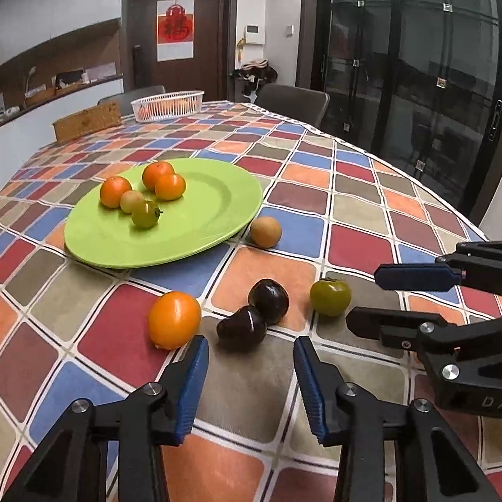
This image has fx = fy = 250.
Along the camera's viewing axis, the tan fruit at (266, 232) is 20.1 cm out.
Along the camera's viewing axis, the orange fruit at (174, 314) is 13.5 cm out.
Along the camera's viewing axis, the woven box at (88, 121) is 59.0 cm out.
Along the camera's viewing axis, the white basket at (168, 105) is 62.7 cm out.
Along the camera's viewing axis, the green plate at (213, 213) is 24.1 cm out.
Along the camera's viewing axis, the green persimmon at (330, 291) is 15.4 cm out.
